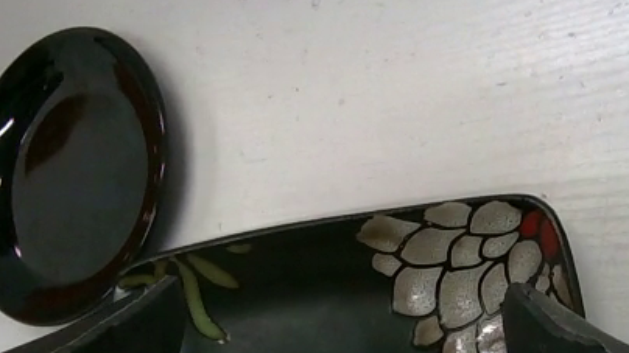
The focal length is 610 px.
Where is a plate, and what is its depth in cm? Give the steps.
Position in the image: (64, 162)
Edges: (29, 321), (94, 30)
Size in the image = sqrt((94 - 29)**2 + (321 - 30)**2) = 298 px
Real size ~ 14.7 cm
Depth = focal length * real size / size in the image = 610 * 14.7 / 298 = 30.1 cm
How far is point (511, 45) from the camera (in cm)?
22.3
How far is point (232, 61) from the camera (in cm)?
28.1
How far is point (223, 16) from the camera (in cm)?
28.7
